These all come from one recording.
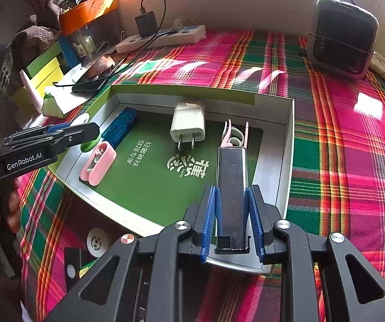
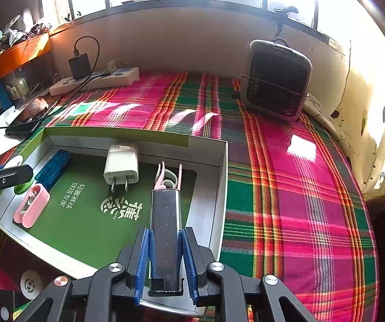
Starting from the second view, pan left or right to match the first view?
Left.

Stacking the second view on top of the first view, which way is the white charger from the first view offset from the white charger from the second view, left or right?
Right.

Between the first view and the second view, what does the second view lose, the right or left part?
Left.

